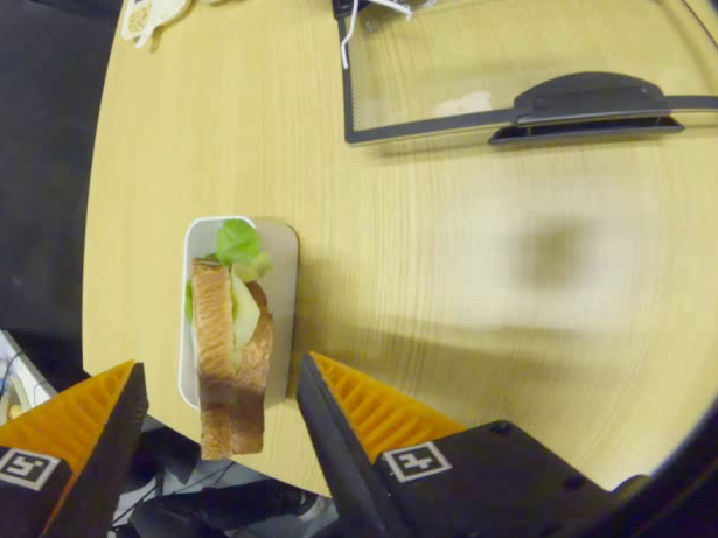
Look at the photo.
Operator: please estimate depth for pixel [114, 191]
(Unit: cm) Roughly is fine.
Robot: 38
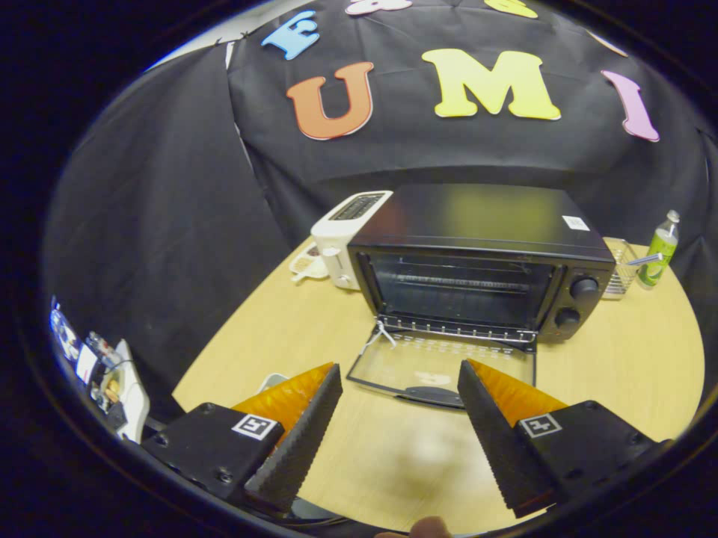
Operator: please estimate depth for the black toaster oven at [485, 253]
(Unit: cm) Roughly is fine.
Robot: 23
